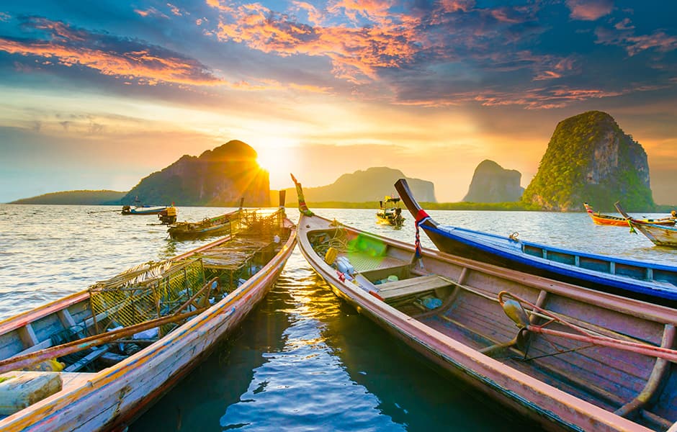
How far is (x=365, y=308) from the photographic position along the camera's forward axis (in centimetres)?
567

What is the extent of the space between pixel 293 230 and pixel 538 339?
41.5 feet

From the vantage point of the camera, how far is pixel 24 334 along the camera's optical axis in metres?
4.32

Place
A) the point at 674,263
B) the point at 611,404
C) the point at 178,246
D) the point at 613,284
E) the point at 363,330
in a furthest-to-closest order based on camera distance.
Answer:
the point at 178,246
the point at 674,263
the point at 363,330
the point at 613,284
the point at 611,404

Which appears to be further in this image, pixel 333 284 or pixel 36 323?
pixel 333 284

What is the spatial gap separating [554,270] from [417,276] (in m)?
3.18

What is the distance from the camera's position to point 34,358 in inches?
124

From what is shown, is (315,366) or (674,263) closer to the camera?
(315,366)

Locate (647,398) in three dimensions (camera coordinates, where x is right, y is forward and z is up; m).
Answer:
(3.55, 3.43, -2.10)

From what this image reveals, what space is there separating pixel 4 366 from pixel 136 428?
1650 millimetres

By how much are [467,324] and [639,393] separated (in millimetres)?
2580

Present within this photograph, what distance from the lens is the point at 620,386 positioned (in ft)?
12.6

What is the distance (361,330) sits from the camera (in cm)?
724

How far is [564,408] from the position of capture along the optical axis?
9.04ft

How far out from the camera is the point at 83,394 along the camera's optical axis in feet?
9.07

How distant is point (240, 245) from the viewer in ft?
34.8

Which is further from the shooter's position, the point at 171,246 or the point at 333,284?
the point at 171,246

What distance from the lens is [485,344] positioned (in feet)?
17.5

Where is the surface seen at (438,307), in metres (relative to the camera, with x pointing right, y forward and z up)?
(2.20, 6.55, -2.00)

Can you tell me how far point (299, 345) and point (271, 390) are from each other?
66.4 inches

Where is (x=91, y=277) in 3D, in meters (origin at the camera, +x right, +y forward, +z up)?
(-10.90, 13.16, -2.72)

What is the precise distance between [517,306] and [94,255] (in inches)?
914

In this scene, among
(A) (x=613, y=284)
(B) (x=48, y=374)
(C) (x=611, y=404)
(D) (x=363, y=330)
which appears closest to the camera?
(B) (x=48, y=374)
